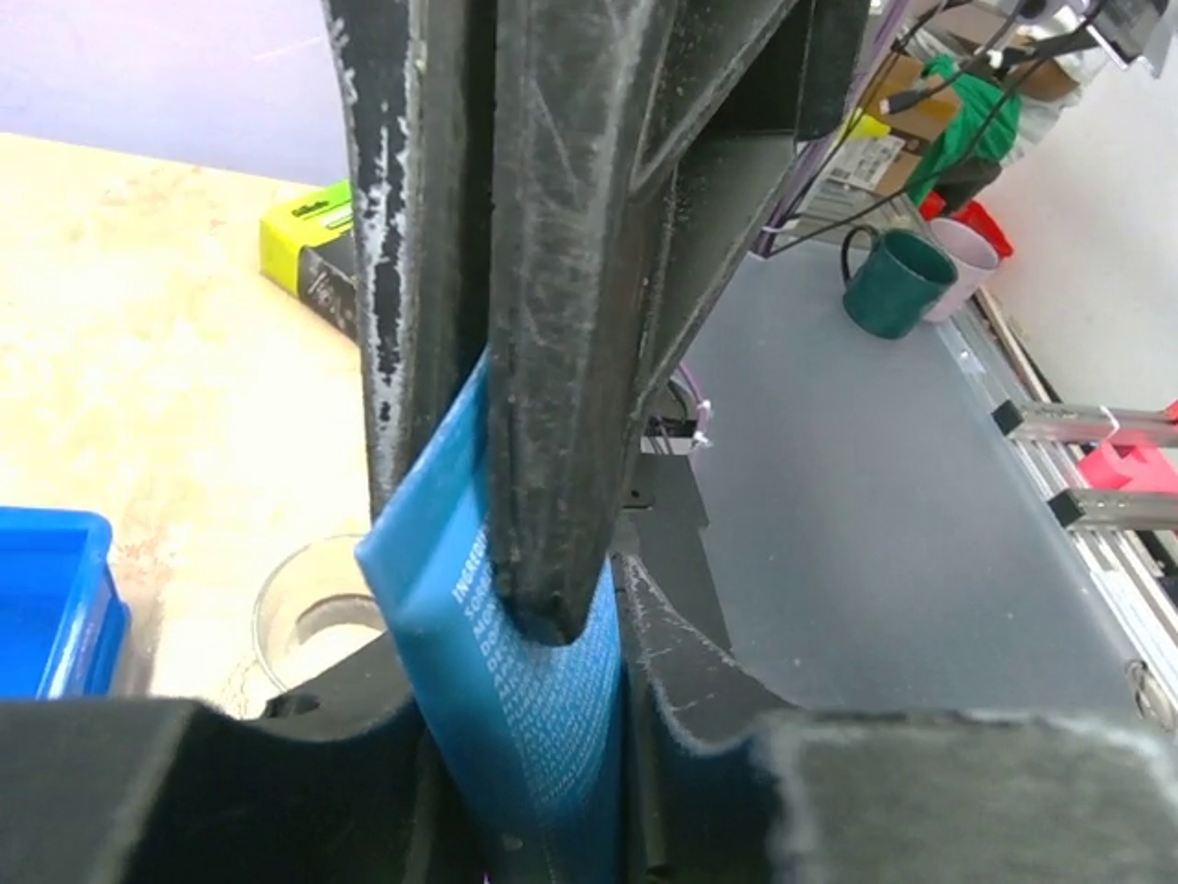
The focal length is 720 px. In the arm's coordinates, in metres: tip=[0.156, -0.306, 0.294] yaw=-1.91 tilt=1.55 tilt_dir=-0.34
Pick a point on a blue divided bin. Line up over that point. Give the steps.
Blue divided bin: at (80, 649)
Where the gripper would land: (561, 566)
Offset right in the picture ≈ -0.156 m
Offset up in the picture ≈ 0.050 m (measured in the arm's xy plane; from this camera angle, the point appears below the landing spot)
Picture right, in the arm's axes = (cos(yaw), sin(yaw)) = (cos(-1.91), sin(-1.91)) = (-0.333, -0.943)
Picture up, in the arm's axes = (-sin(yaw), cos(yaw)) = (0.943, -0.333)
Move = offset right × picture right + offset up × picture up = -0.156 × (-0.333, -0.943) + 0.050 × (0.943, -0.333) = (0.099, 0.130) m
Target = tip + move = (0.156, -0.306) + (0.099, 0.130) = (0.255, -0.176) m
Length of the move = √(0.099² + 0.130²) = 0.163 m
Lined up already (within 0.02 m)? 0.163 ≥ 0.02, so no
